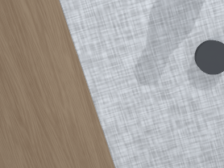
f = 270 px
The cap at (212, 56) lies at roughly 34.7 cm from the camera.
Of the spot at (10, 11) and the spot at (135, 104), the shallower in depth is the spot at (135, 104).
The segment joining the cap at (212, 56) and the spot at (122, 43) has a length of 13.1 cm.
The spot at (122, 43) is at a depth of 38.9 cm.
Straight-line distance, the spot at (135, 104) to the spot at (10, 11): 83.5 cm.
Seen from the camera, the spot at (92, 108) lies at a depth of 108.4 cm.
